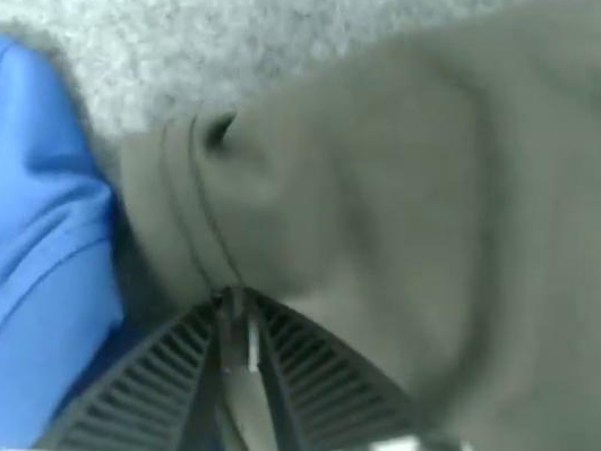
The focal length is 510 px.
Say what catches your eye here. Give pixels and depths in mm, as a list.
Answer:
- blue shirt (6, 281): 114 mm

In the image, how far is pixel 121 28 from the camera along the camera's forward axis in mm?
122

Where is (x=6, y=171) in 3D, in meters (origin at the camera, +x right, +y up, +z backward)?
(-0.070, 0.013, -0.120)

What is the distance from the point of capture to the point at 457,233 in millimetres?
124

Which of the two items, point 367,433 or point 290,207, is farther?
point 290,207

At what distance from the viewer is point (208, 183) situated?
0.390ft

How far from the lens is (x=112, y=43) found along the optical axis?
0.404ft

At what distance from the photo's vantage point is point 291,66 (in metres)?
0.125

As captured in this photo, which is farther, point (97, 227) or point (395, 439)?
point (97, 227)

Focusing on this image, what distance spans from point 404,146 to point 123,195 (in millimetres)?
68

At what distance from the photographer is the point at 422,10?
4.80 inches

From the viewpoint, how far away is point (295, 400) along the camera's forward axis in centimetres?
9.2

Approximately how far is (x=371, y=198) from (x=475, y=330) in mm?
41

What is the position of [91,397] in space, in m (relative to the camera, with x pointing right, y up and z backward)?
(-0.037, -0.030, -0.089)

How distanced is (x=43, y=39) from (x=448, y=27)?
0.320 ft

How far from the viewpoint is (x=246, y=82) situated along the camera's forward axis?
4.94 inches

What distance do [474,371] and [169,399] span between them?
7.5cm
